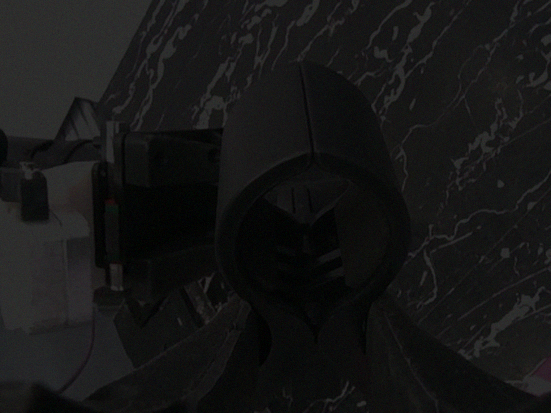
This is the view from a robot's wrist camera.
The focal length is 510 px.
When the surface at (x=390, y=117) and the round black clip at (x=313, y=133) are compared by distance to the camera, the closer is the round black clip at (x=313, y=133).
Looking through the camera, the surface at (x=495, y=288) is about 34 centimetres away.
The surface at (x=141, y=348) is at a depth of 63 centimetres.
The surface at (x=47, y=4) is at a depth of 73 centimetres.
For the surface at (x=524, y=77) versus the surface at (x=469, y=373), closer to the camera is the surface at (x=469, y=373).
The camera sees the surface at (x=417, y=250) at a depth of 39 centimetres.
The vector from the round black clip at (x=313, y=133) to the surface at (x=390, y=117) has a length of 32 centimetres.
